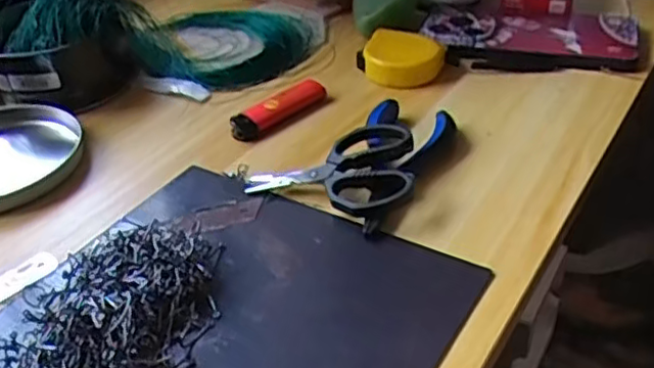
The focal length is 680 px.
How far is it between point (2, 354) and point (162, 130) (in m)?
0.20

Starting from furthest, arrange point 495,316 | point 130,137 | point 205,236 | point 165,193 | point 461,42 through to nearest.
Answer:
point 461,42, point 130,137, point 165,193, point 205,236, point 495,316

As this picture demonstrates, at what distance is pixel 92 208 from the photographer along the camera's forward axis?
0.41m

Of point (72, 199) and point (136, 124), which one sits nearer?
point (72, 199)

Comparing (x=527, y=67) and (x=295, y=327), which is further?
(x=527, y=67)

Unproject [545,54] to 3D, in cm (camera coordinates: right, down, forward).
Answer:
(16.5, -9.8, 51.3)

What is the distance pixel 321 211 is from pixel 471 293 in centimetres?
10.2

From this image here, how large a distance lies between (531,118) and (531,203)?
3.82 inches

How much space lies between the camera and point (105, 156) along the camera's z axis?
449 mm

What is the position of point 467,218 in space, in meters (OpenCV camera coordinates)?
(0.077, 0.019, 0.372)

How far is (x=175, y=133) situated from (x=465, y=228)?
21.4cm

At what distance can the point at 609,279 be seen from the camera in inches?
59.50

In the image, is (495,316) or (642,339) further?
(642,339)

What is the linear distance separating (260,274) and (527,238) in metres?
0.14

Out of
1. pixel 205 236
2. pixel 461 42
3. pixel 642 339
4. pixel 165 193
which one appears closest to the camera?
pixel 205 236

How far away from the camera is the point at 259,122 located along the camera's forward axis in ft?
1.51

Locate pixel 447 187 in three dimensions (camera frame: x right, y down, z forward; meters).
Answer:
(0.071, 0.002, 0.400)

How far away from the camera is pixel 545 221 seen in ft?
1.23

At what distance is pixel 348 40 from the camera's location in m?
0.57

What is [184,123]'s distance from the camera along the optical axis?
0.47 metres

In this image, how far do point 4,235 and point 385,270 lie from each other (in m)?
0.22

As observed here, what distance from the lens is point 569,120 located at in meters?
0.45

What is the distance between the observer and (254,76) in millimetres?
527
